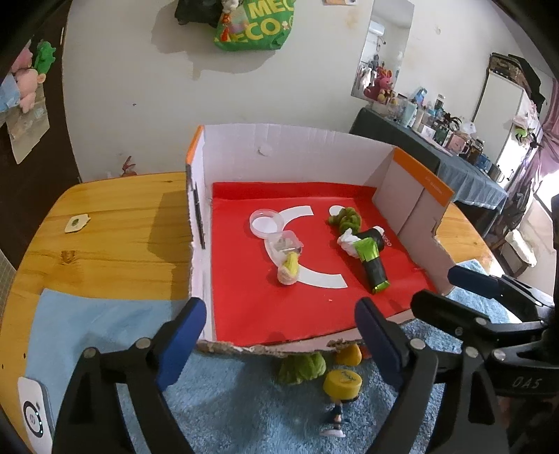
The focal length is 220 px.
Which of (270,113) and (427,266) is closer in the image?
(427,266)

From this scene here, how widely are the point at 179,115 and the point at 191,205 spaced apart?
3.600 ft

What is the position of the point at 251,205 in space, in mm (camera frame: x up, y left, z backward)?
(49, 38, -284)

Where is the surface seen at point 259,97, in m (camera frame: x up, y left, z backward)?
(0.769, 0.107, -0.947)

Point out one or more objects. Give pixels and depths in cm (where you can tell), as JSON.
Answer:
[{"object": "small clear container", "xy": [284, 244]}, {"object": "black roll", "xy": [376, 238], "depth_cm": 24.9}, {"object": "wooden table", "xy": [104, 223], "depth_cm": 23.4}]

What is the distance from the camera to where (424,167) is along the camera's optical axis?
0.223 m

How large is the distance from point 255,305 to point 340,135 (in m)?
0.237

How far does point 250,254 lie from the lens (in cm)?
22.9

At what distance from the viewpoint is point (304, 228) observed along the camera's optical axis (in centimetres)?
27.1

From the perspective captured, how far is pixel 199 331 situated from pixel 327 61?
1.286 meters

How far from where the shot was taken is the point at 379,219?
1.010ft

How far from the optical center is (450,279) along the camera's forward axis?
0.497ft

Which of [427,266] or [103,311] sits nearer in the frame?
[103,311]

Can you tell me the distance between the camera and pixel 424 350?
0.061 meters

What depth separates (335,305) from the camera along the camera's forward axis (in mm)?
195

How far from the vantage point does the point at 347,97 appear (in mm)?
1004

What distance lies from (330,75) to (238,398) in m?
1.327

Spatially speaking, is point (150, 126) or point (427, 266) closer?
point (427, 266)
